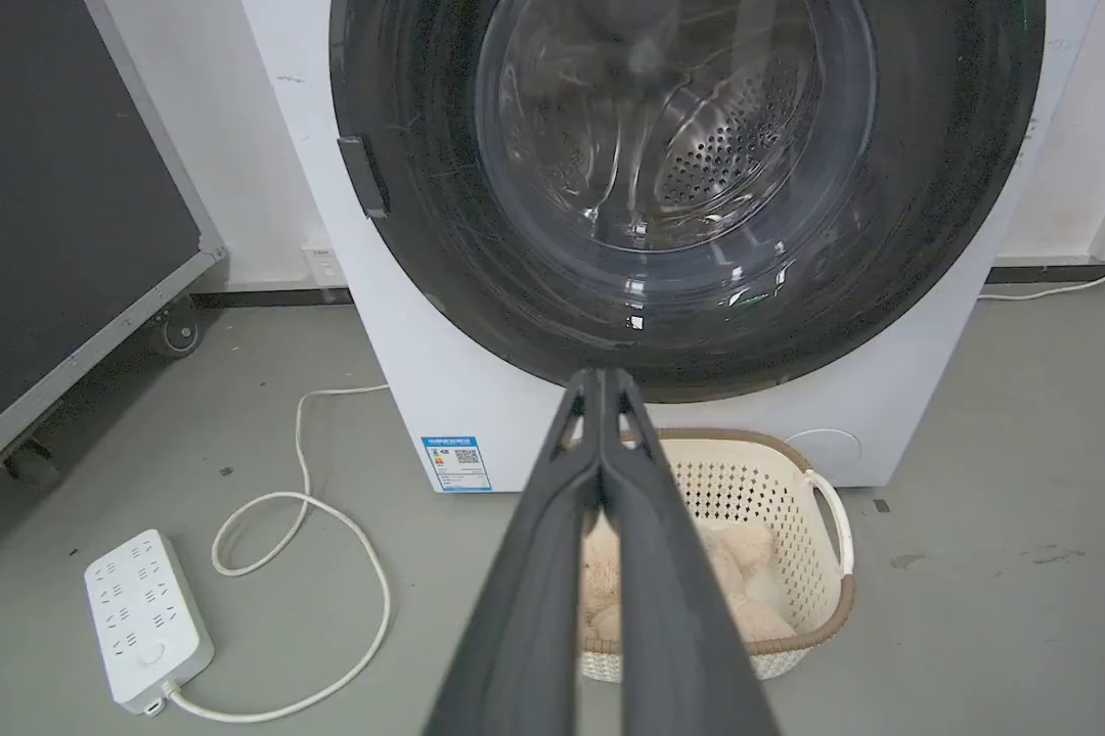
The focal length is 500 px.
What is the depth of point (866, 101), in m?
0.38
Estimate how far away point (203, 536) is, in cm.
68.5
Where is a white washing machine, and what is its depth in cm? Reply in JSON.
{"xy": [680, 190], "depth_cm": 45.6}
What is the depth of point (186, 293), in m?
1.04
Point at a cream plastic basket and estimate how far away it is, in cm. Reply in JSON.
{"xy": [748, 478], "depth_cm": 59.6}
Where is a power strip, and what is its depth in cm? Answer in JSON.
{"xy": [157, 647], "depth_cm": 53.8}
